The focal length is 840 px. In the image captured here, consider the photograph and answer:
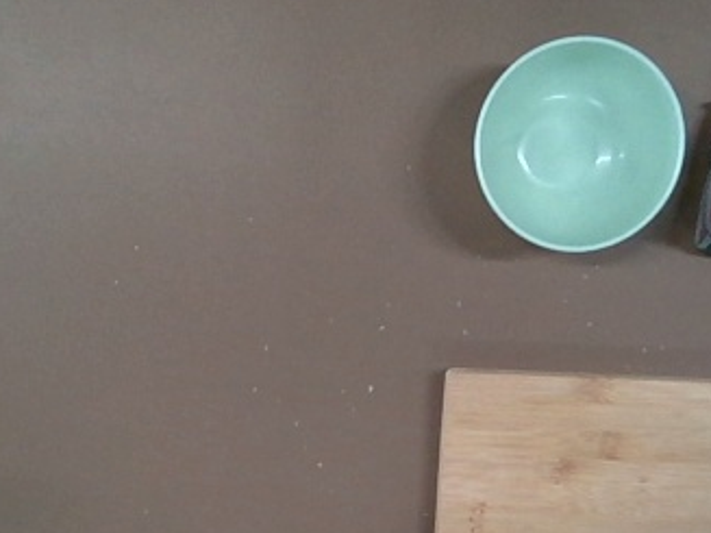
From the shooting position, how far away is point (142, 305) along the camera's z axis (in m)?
0.555

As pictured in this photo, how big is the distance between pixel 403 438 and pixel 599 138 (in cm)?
22.7

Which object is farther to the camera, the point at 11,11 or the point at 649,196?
the point at 11,11

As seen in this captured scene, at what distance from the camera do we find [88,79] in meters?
0.548

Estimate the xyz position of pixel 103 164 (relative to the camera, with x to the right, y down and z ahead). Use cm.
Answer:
(-16.2, -6.5, 55.1)

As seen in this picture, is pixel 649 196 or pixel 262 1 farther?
pixel 262 1

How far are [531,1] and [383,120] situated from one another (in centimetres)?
11.5

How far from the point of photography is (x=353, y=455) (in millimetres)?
559

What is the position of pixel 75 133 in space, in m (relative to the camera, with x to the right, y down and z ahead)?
(-0.180, -0.084, 0.550)

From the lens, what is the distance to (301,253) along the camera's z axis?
552mm

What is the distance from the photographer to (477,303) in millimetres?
553

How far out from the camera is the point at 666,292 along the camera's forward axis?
0.550m

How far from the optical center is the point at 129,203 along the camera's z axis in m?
0.552

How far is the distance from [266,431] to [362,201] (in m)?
0.165

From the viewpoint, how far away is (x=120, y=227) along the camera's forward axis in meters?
0.553

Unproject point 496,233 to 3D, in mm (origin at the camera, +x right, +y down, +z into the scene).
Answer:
(91, -20, 550)

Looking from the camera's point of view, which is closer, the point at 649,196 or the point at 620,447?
the point at 649,196

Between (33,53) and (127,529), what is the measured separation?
1.047 feet

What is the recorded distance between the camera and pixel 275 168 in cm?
55.0

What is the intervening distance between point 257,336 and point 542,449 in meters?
0.202

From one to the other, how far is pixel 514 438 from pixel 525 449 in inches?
0.41
